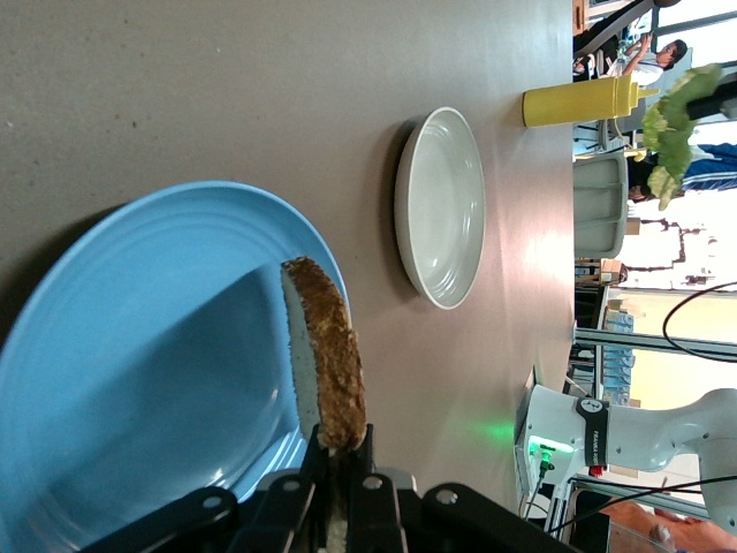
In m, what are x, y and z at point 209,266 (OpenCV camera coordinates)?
(-0.083, -0.007, 0.226)

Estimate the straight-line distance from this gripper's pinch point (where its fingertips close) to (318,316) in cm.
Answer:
5.6

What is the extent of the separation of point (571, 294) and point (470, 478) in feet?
3.165

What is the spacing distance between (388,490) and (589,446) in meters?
0.840

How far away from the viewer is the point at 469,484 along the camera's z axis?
2.023 feet

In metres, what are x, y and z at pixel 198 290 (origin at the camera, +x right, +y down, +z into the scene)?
(-0.087, 0.005, 0.222)

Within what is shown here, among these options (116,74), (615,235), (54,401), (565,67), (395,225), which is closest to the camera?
(54,401)

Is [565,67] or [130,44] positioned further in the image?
[565,67]

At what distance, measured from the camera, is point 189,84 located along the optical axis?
8.61 inches

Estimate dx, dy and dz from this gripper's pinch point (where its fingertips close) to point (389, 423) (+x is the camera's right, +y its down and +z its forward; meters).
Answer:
(0.027, 0.069, 0.249)

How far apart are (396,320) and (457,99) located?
0.923ft

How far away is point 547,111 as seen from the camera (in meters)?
0.761

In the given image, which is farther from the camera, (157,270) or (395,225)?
(395,225)

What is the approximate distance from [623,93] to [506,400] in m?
0.535

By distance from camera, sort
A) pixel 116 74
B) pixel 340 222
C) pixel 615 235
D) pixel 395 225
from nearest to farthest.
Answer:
pixel 116 74 → pixel 340 222 → pixel 395 225 → pixel 615 235

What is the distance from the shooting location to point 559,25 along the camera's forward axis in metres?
1.041

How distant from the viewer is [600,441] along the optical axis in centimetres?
80.6

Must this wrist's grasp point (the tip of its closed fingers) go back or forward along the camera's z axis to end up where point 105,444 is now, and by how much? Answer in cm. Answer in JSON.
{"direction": "forward", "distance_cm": 1.9}

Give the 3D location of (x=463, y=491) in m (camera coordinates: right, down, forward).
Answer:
(0.023, 0.053, 0.111)

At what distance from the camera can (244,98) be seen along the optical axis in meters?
0.249

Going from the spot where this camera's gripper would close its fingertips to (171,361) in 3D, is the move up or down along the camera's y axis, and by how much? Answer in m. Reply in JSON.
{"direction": "up", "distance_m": 0.025}

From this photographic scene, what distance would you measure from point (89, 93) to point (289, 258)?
12.8cm

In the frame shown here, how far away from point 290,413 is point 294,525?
187 mm

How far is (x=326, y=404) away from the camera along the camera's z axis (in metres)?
0.134

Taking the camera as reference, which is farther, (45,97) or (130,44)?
(130,44)

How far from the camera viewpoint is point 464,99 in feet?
1.766

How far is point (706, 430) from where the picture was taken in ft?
2.495
